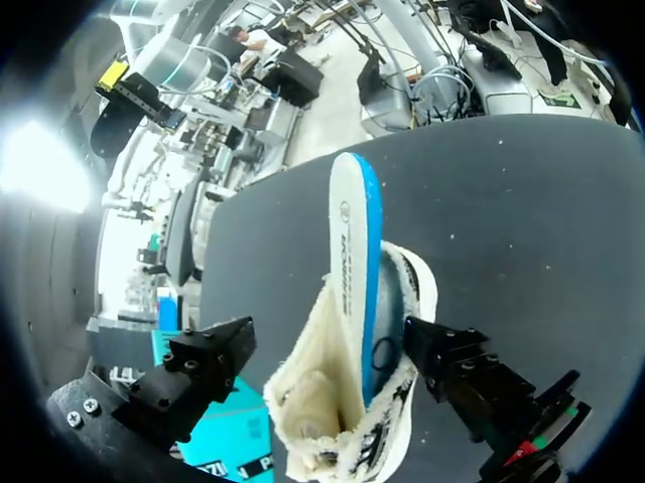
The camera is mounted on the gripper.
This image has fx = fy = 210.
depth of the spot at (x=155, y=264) 3.349 m
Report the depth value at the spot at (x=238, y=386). 0.286 m
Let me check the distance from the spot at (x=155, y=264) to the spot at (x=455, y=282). 4.910 m
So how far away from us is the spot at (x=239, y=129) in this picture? 1.736 m
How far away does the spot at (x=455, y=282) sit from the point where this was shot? 0.142 m
